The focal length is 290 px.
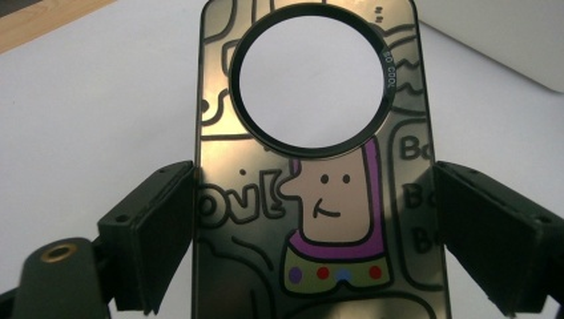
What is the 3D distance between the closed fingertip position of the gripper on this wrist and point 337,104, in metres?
0.142

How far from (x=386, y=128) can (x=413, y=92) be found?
0.049ft

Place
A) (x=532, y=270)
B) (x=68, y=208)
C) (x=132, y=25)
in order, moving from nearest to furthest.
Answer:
1. (x=532, y=270)
2. (x=68, y=208)
3. (x=132, y=25)

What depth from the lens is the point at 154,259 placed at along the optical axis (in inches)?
2.68

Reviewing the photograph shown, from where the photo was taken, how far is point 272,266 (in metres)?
0.084

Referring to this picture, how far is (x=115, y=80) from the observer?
9.96 inches

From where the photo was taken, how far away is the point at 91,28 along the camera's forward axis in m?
0.285

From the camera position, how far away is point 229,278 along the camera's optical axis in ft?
0.279

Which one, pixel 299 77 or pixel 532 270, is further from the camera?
pixel 299 77

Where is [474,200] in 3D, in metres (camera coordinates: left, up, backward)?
(-0.046, -0.010, -0.069)

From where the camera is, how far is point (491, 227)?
64 millimetres

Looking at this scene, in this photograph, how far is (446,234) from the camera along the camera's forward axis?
8.4 cm

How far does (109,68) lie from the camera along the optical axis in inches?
10.23

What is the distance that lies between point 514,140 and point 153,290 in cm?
26.6

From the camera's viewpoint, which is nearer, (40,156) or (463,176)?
(463,176)

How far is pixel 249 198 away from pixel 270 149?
16 mm

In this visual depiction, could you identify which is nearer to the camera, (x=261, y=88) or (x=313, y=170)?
(x=313, y=170)

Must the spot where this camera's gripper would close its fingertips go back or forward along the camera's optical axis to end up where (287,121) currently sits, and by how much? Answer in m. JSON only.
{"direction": "forward", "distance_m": 0.118}

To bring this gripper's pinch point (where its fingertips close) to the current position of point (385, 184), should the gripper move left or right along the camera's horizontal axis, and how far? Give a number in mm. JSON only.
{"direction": "right", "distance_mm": 21}

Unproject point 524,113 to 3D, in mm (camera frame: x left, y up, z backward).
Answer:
(-199, 38, -235)

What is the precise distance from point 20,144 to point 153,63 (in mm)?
122

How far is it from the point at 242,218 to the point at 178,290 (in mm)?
116

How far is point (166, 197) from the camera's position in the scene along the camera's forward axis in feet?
0.239

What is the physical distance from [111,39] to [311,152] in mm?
283

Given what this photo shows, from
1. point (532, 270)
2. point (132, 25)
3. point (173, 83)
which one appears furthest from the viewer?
point (132, 25)

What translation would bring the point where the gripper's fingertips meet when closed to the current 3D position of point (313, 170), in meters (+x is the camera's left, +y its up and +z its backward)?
(0.000, 0.004, 0.027)

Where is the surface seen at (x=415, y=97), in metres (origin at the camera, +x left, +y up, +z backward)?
(-0.042, 0.019, -0.090)
